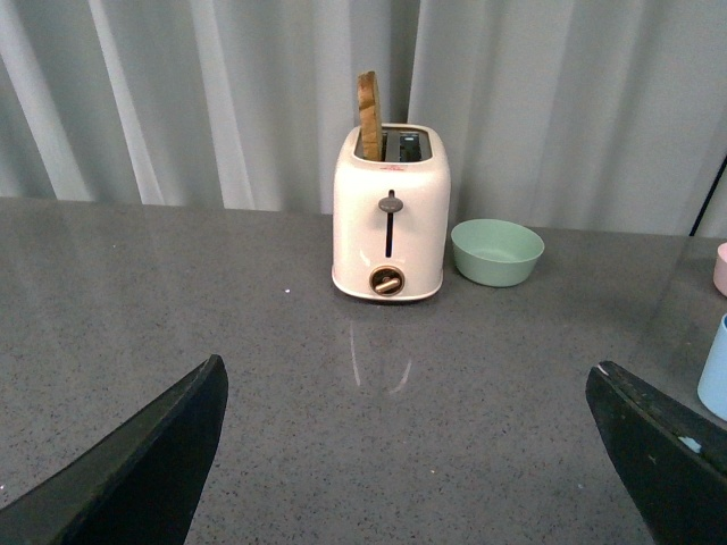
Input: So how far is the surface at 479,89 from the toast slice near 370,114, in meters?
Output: Roughly 0.239 meters
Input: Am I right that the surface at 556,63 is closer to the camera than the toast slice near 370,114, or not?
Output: Nope
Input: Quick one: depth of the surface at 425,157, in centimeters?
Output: Roughly 51.9 centimeters
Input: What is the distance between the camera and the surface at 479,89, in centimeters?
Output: Roughly 65.5 centimeters
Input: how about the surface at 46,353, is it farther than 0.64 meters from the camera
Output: Nope
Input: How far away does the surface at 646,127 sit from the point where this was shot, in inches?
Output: Roughly 25.6 inches
